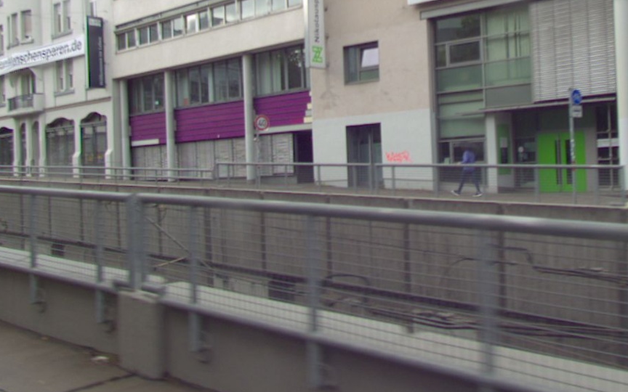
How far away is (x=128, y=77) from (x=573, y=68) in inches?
1014

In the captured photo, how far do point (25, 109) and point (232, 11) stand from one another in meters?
19.2

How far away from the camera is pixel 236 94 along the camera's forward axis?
3806cm

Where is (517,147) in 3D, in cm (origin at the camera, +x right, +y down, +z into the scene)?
(758, -178, 2665)

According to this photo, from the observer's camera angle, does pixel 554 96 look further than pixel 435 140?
No

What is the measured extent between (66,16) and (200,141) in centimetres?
1500

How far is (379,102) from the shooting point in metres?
28.5

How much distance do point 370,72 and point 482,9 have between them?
5.46 meters

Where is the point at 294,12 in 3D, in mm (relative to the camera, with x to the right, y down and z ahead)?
(-859, -7793, 31433)

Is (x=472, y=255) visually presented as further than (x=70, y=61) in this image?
No

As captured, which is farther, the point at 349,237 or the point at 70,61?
the point at 70,61

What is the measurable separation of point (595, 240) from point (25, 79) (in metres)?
46.6

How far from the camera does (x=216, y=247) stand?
1723cm

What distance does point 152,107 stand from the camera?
143 feet

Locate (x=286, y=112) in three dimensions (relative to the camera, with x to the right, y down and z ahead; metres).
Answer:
(-1.22, -3.72, 33.19)

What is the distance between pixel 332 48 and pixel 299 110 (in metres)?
3.76

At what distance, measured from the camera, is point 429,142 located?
89.0 ft

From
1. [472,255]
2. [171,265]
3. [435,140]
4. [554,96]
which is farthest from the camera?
[435,140]

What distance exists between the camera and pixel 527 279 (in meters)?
11.5

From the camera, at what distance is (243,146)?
117 feet

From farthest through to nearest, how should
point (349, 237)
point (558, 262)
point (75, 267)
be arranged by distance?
point (75, 267)
point (349, 237)
point (558, 262)

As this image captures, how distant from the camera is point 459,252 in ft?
40.8

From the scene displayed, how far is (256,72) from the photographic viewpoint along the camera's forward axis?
3481 cm
